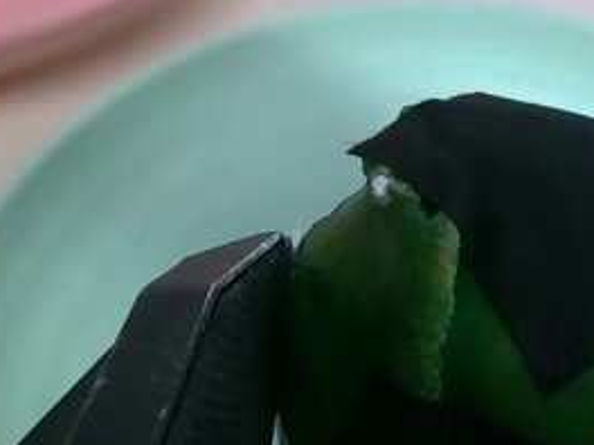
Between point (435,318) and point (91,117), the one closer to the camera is point (435,318).
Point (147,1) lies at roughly 7.9 inches from the camera.
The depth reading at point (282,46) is 7.5 inches.
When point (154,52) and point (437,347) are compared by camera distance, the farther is point (154,52).
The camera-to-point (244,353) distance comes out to 3.3 inches.
